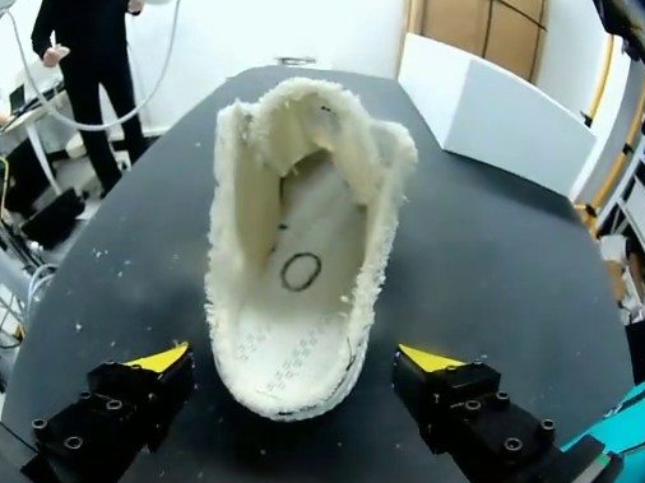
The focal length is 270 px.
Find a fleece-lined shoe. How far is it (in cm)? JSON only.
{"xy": [301, 233], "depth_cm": 18.9}
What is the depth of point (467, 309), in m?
0.165
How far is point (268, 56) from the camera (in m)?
1.196
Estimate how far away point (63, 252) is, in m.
0.711
